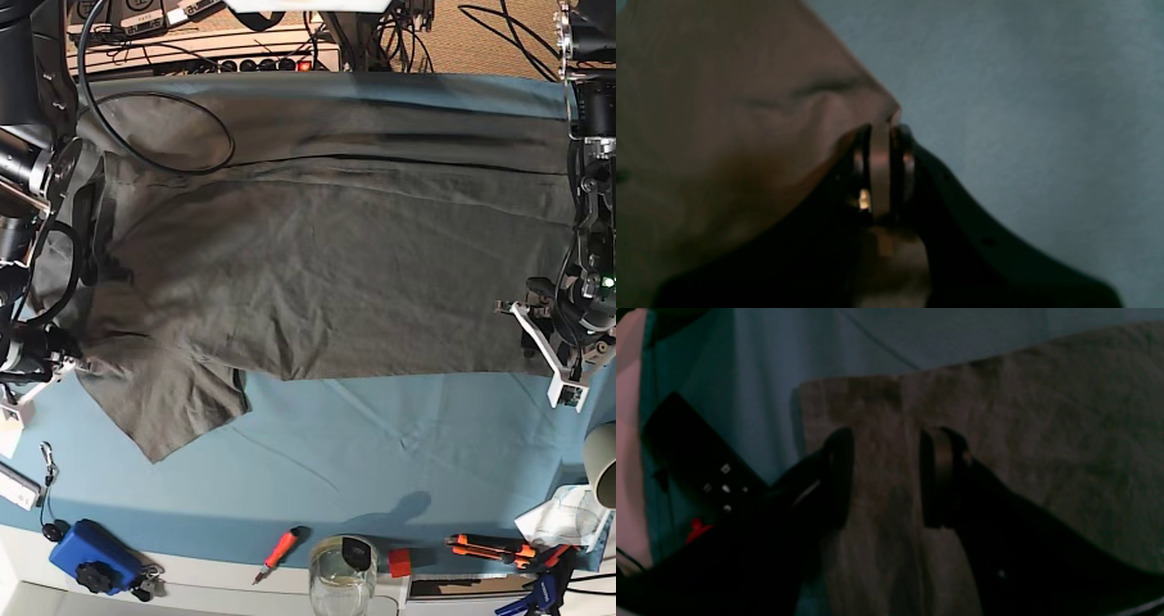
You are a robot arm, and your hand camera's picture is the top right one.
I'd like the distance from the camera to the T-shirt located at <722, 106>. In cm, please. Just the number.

11.9

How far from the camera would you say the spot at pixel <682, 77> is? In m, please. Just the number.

0.119

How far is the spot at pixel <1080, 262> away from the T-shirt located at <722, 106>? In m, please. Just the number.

0.188

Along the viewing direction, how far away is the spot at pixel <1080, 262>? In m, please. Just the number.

0.106

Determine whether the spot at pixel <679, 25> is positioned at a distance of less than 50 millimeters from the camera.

nope

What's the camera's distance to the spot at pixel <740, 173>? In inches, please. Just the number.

5.0

